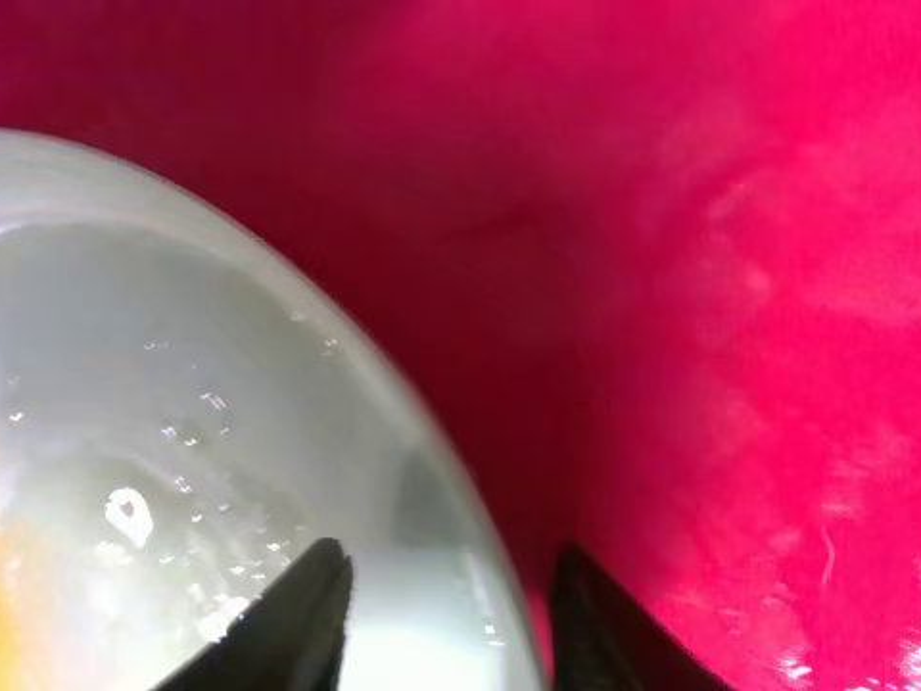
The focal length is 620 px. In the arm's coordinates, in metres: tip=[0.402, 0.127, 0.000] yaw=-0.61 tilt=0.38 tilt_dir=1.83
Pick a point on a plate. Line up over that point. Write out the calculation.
Plate: at (87, 384)
Where the gripper would land: (449, 562)
Error right in the image ≈ -0.069 m
Error up in the image ≈ 0.022 m
Image right, in the arm's axes = (cos(yaw), sin(yaw)) = (cos(-0.61), sin(-0.61)) = (0.820, -0.573)
Image up, in the arm's axes = (-sin(yaw), cos(yaw)) = (0.573, 0.820)
Move = error right * image right + error up * image up = -0.069 * (0.820, -0.573) + 0.022 * (0.573, 0.820) = (-0.044, 0.058) m
Target = tip + move = (0.402, 0.127) + (-0.044, 0.058) = (0.358, 0.185) m
Distance to move = sqrt((-0.044)^2 + 0.058^2) = 0.073 m
Already lined up (within 0.02 m)? 0.073 >= 0.02, so no
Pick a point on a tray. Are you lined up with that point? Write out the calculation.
Tray: at (758, 288)
Where the gripper would land: (449, 562)
Error right in the image ≈ 0.041 m
Error up in the image ≈ 0.043 m
Image right, in the arm's axes = (cos(yaw), sin(yaw)) = (cos(-0.61), sin(-0.61)) = (0.820, -0.573)
Image up, in the arm's axes = (-sin(yaw), cos(yaw)) = (0.573, 0.820)
Move = error right * image right + error up * image up = 0.041 * (0.820, -0.573) + 0.043 * (0.573, 0.820) = (0.058, 0.012) m
Target = tip + move = (0.402, 0.127) + (0.058, 0.012) = (0.460, 0.139) m
Distance to move = sqrt(0.058^2 + 0.012^2) = 0.059 m
Lined up (within 0.02 m)? 0.059 >= 0.02, so no
